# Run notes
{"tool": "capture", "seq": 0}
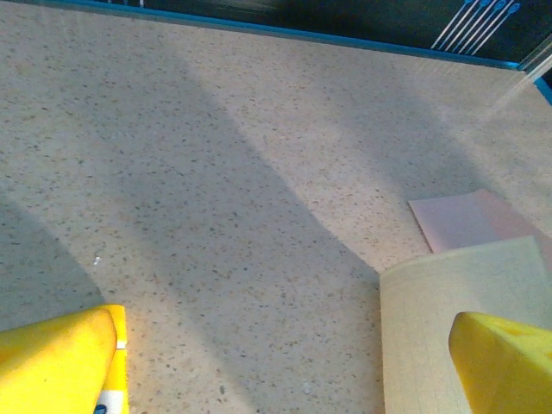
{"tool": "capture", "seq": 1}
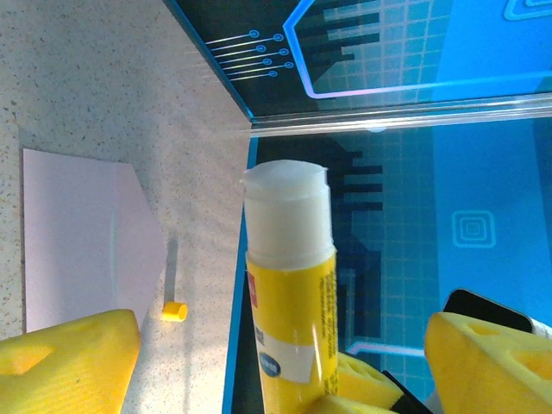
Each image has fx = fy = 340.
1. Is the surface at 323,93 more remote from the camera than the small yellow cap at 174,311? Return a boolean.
true
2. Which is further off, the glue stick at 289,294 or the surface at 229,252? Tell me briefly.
the surface at 229,252
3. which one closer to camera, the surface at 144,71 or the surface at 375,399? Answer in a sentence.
I'd say the surface at 375,399.
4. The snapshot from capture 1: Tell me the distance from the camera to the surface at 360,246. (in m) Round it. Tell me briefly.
Close to 0.73 metres.
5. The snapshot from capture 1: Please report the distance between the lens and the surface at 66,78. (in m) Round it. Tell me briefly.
Somewhere near 0.33 metres.
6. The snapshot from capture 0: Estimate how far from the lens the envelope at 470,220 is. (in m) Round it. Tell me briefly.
0.41 metres or so.
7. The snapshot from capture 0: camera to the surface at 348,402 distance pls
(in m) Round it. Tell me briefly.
Roughly 0.26 metres from the viewpoint.
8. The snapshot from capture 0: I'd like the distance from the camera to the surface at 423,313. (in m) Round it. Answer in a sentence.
I'd estimate 0.25 metres.
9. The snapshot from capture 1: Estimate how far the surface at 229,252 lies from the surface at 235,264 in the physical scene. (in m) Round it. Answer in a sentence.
It's about 0.04 metres.
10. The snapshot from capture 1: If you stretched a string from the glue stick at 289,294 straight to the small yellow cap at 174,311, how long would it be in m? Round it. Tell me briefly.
Straight line: 0.43 metres.
